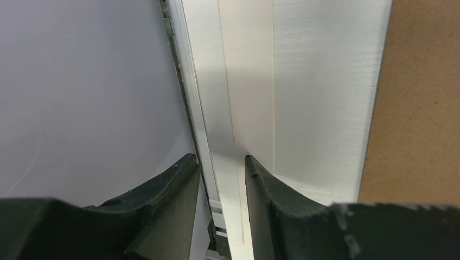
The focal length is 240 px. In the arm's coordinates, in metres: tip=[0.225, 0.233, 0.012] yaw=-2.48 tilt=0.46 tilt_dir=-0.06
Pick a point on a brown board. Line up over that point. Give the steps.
Brown board: at (411, 174)
Where the gripper would land: (224, 152)
Error right in the picture ≈ 0.101 m
Error up in the picture ≈ 0.015 m (measured parallel to the ground, though from here the point appears below the landing spot)
Picture right, in the arm's axes = (cos(yaw), sin(yaw)) = (cos(-2.48), sin(-2.48)) = (-0.789, -0.614)
Picture up, in the arm's axes = (-sin(yaw), cos(yaw)) = (0.614, -0.789)
Move = error right * picture right + error up * picture up = 0.101 * (-0.789, -0.614) + 0.015 * (0.614, -0.789) = (-0.070, -0.074) m
New position = tip + move = (0.225, 0.233) + (-0.070, -0.074) = (0.155, 0.159) m
Distance to move = sqrt((-0.070)^2 + (-0.074)^2) = 0.102 m
Lined up to begin with (within 0.02 m)? 0.102 >= 0.02, so no
